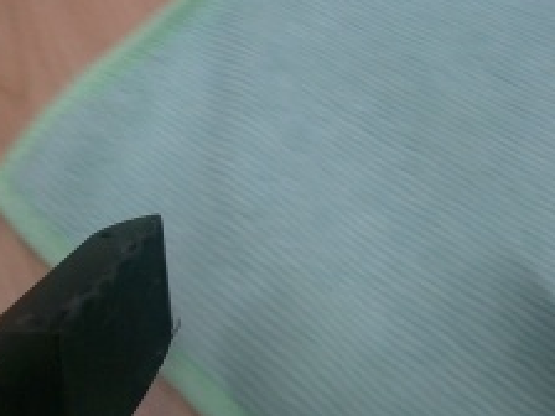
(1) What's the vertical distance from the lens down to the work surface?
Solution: 12.1 cm
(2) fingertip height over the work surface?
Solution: 1.7 cm
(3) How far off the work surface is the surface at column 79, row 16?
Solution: 0.0 cm
